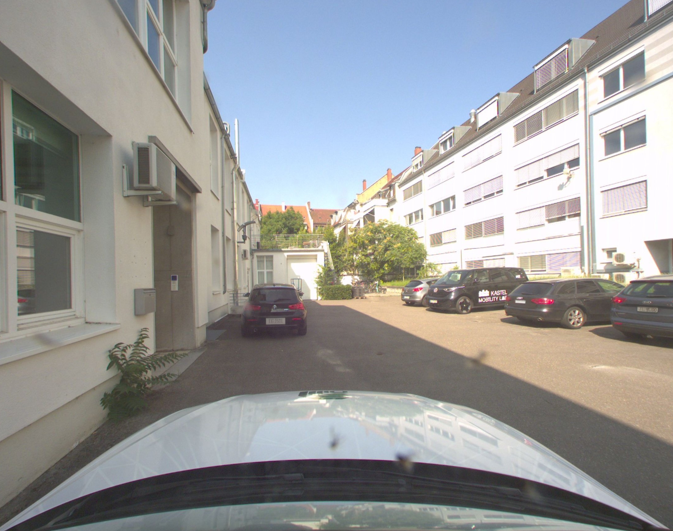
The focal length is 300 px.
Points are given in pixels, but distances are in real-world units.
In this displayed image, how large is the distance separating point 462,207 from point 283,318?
24297 millimetres

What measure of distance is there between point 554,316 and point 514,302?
103cm

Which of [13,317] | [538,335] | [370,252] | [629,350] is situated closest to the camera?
[13,317]

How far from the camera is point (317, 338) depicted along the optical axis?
7.72 meters

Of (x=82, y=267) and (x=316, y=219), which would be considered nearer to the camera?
(x=82, y=267)

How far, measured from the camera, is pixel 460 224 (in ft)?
90.9

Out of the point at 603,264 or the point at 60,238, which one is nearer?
the point at 60,238

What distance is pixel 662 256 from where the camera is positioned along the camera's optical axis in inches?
615

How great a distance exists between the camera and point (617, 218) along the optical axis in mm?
16365

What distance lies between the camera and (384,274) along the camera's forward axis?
36635mm

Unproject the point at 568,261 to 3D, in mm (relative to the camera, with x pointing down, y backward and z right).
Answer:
(-183, -18696, 13737)

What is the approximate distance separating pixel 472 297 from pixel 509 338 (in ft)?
18.1

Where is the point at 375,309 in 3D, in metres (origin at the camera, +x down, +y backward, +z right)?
(2.11, -14.54, 1.86)

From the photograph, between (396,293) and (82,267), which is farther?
(396,293)

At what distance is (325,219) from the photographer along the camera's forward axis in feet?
232

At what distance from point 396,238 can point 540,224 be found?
1349 centimetres

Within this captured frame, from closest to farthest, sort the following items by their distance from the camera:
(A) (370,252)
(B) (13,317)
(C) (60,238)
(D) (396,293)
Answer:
(B) (13,317) → (C) (60,238) → (D) (396,293) → (A) (370,252)

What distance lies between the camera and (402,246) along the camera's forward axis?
29.6 metres

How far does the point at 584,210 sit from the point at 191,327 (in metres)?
21.0

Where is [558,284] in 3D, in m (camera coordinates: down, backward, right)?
(0.55, -8.97, 6.32)

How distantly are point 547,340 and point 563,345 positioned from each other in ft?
1.75

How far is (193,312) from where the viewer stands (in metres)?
6.35

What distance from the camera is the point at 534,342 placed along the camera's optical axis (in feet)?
22.9
